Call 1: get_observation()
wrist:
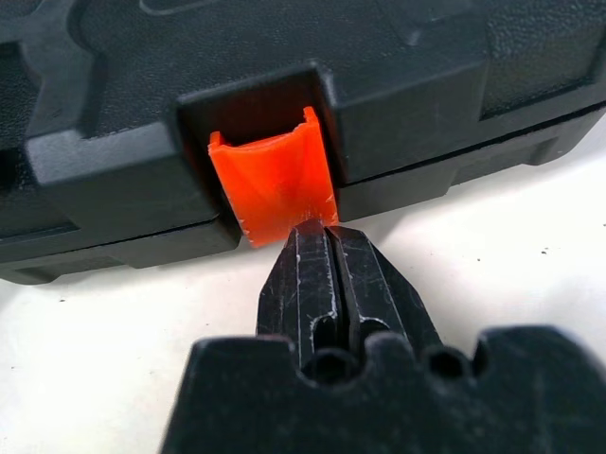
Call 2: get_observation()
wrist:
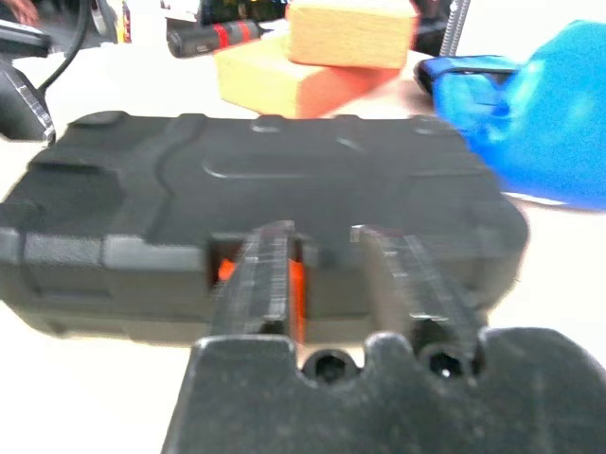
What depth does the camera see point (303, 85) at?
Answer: approx. 31 centimeters
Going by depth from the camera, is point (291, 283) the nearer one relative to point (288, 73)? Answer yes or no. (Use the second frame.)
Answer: yes
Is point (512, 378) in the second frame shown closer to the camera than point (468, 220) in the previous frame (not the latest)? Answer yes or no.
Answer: yes
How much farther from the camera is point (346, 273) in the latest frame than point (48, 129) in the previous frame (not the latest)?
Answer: 5 centimeters
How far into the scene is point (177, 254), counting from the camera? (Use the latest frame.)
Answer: approx. 12 centimeters
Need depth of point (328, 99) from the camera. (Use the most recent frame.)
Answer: approx. 35 centimeters
